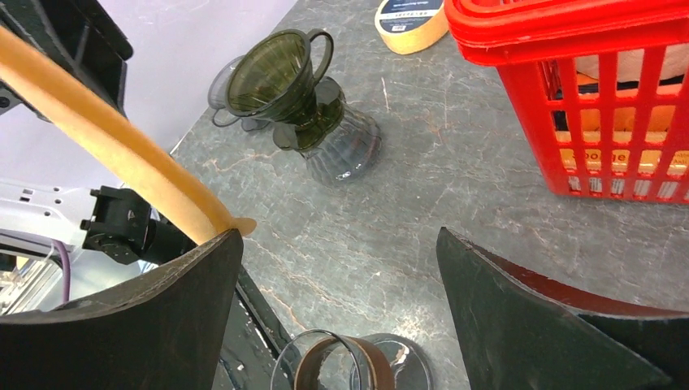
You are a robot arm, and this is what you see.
Estimate depth: the tape roll at <409, 19>. No need to be exact. Answer: About 469 mm.
Figure out the distance from the fingertips to the red basket at <606, 127>. No need to be exact. Answer: Roughly 171 mm.
The tape roll at <409, 19>, left of the hand or right of it? Answer: Right.
